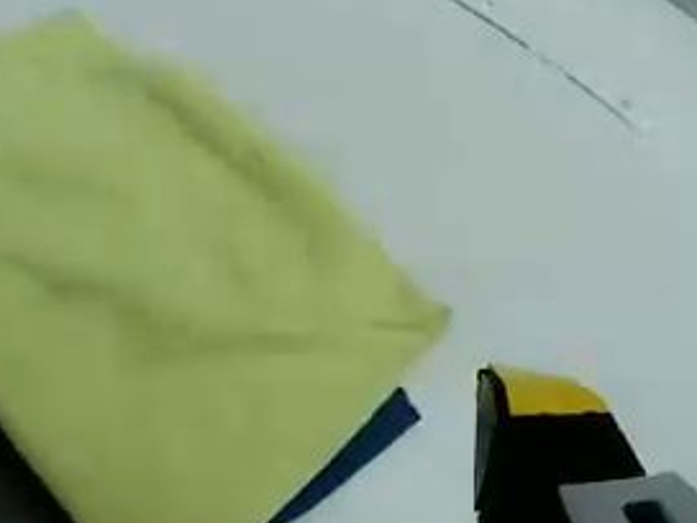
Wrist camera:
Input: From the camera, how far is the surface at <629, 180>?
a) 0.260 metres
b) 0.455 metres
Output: b
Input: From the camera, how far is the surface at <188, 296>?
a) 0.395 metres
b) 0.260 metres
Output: b
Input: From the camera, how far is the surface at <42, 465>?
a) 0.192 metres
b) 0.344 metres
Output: a
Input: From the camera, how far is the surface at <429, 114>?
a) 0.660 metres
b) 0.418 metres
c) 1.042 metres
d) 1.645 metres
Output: b
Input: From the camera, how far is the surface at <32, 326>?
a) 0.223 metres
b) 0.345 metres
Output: a
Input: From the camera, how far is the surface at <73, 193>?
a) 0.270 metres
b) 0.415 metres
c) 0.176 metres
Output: a
